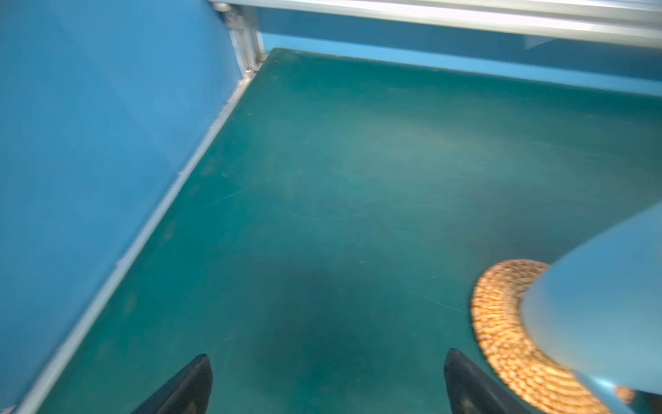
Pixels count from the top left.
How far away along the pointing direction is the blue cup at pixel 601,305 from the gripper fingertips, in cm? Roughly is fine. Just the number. 2
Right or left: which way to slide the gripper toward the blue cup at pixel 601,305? right
